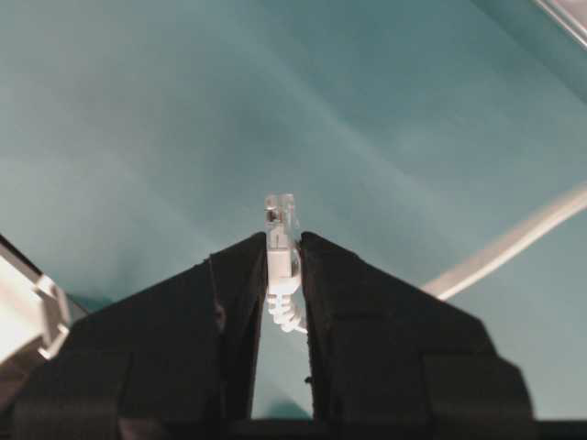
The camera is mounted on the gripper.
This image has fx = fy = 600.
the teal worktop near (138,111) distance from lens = 22.7 cm.
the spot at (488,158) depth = 20.6 cm.
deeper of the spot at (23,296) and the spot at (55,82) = The spot at (23,296).
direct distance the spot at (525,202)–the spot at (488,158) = 2.1 cm.
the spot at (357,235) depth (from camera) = 22.6 cm.
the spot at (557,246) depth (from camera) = 21.1 cm.
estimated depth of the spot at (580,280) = 21.4 cm.
